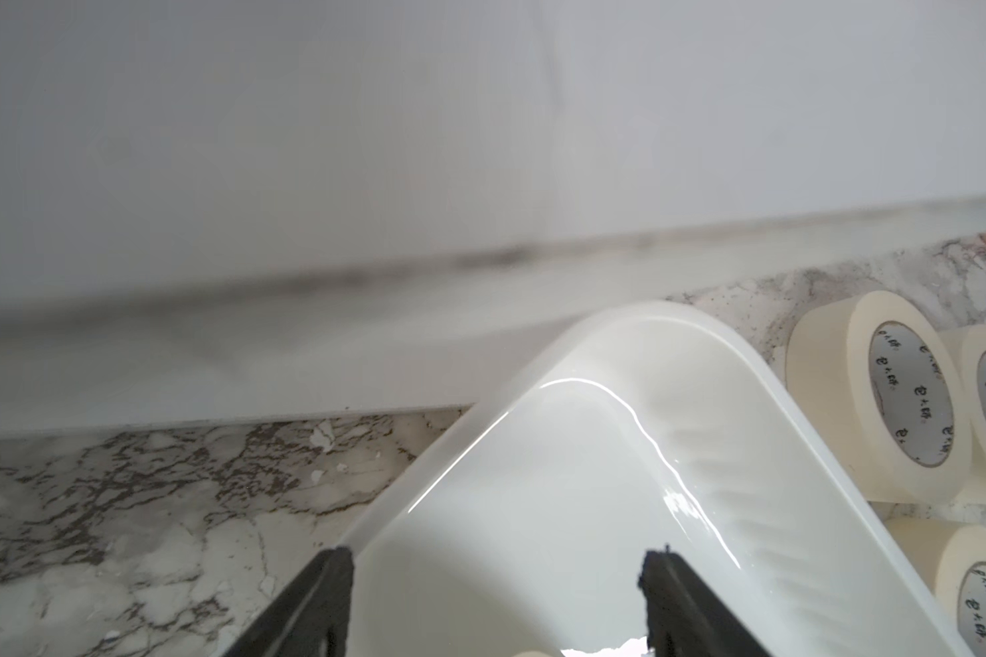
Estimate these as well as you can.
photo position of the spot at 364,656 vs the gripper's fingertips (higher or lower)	lower
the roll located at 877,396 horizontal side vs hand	right
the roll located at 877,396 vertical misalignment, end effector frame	down 0.069 m
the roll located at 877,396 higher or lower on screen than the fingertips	higher
